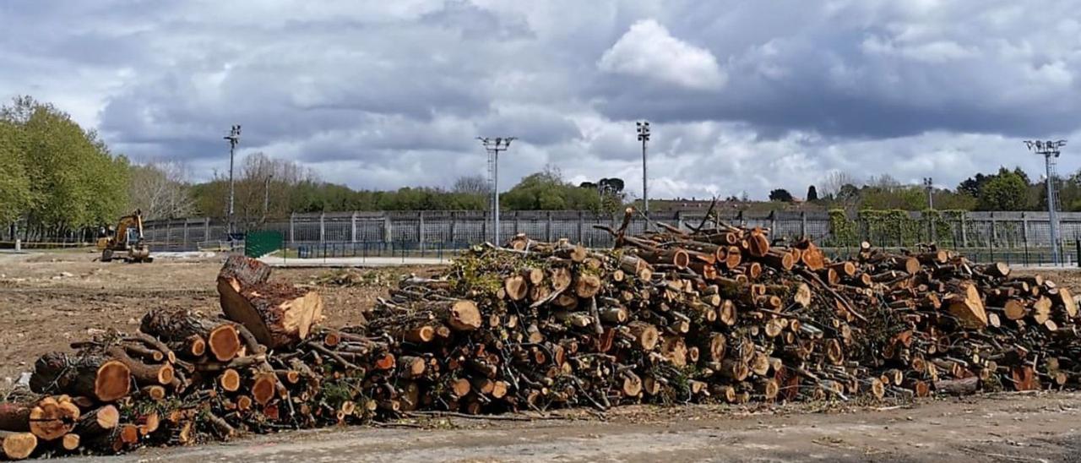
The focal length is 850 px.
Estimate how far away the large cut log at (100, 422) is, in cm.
697.3
